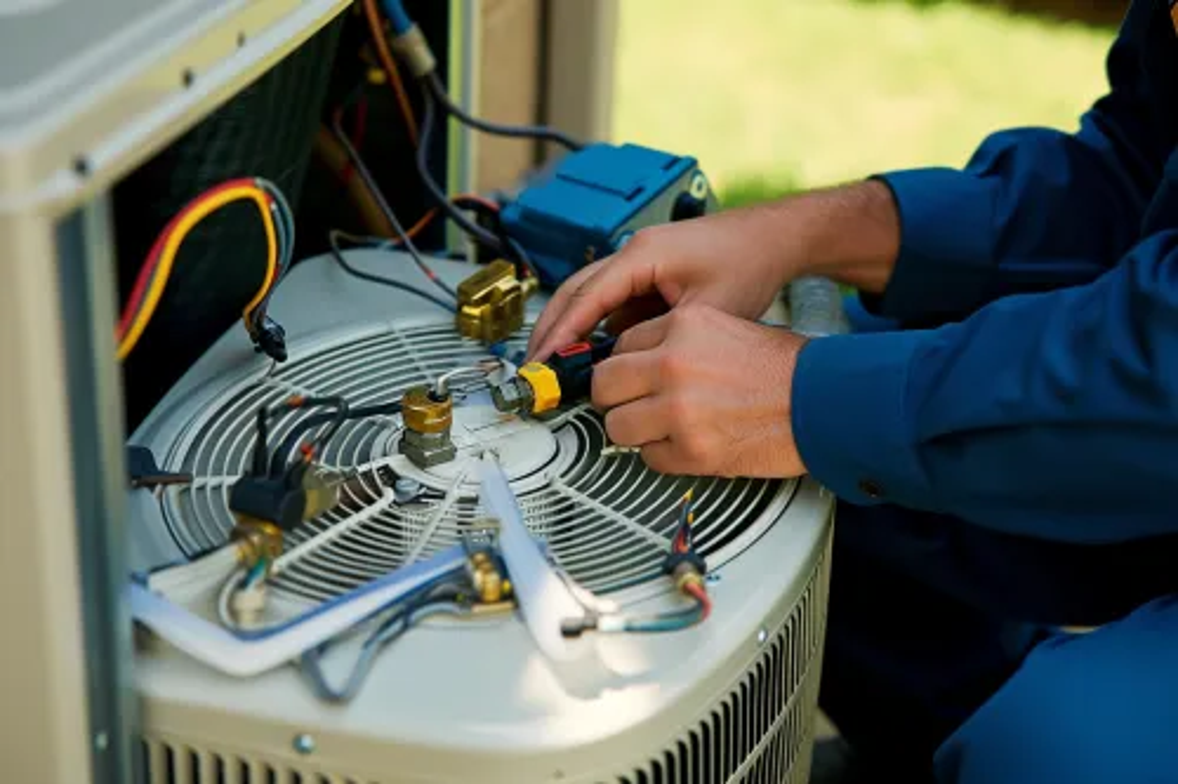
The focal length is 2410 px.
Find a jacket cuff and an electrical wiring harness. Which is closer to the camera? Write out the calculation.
Jacket cuff: at (858, 417), depth ≈ 152.9 cm
Electrical wiring harness: at (180, 234), depth ≈ 137.2 cm
Depths: 137.2 < 152.9
Closer to the camera: electrical wiring harness
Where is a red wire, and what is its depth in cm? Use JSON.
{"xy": [159, 248], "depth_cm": 136.7}
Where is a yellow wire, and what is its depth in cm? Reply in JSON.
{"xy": [175, 248], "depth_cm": 138.5}
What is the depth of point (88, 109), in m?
1.185
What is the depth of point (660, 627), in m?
1.393
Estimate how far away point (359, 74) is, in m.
2.007
